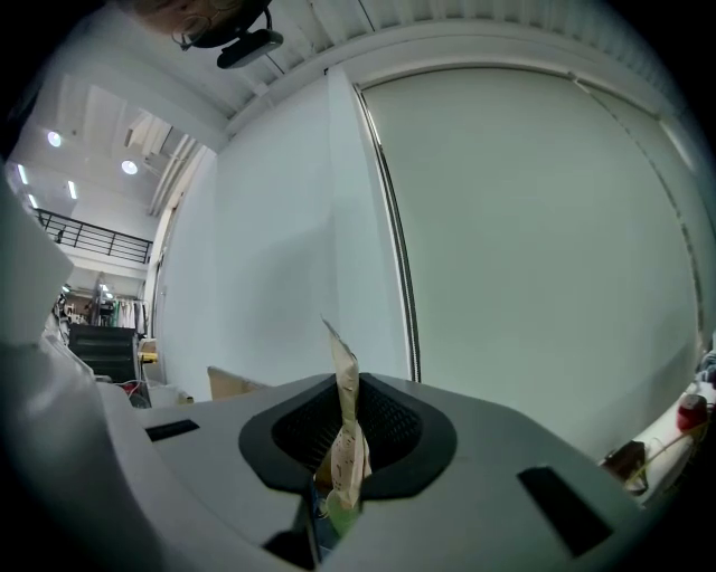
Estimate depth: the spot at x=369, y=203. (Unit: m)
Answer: 0.305 m
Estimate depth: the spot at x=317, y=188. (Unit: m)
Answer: 0.415 m
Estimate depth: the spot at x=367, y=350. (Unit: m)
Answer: 0.264 m
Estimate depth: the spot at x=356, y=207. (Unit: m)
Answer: 0.316 m
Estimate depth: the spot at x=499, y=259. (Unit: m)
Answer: 0.359 m
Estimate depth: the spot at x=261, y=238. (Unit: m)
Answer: 0.472 m
